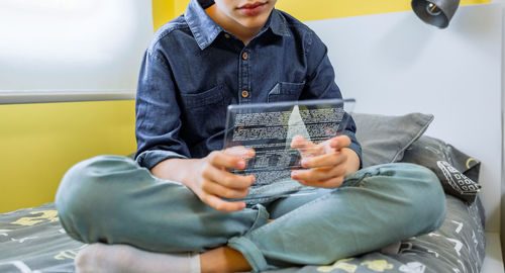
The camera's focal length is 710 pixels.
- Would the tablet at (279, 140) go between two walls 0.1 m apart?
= no
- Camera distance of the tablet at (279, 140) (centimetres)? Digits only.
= 120.3
